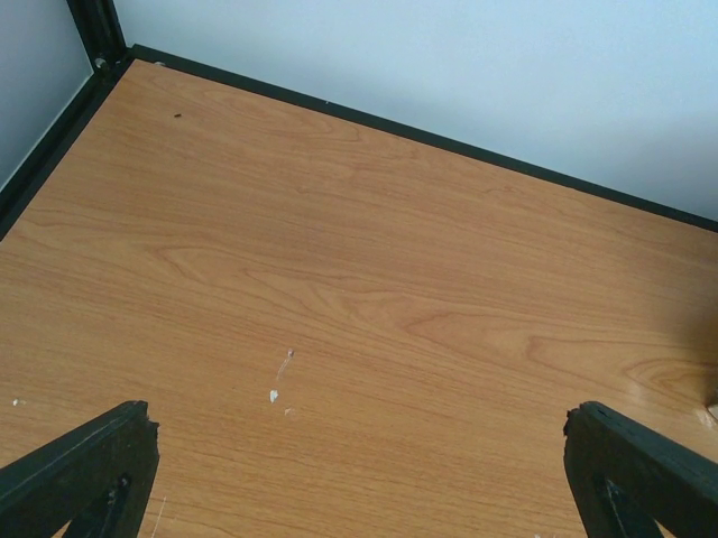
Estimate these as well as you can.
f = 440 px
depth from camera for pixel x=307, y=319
The depth is 34.0 cm.
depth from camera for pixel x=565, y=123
The depth is 44.7 cm.
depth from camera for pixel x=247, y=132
The depth is 41.7 cm.
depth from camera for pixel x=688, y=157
The depth is 45.3 cm.
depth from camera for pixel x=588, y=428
The depth is 8.5 cm.
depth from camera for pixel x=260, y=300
The depth is 33.9 cm.
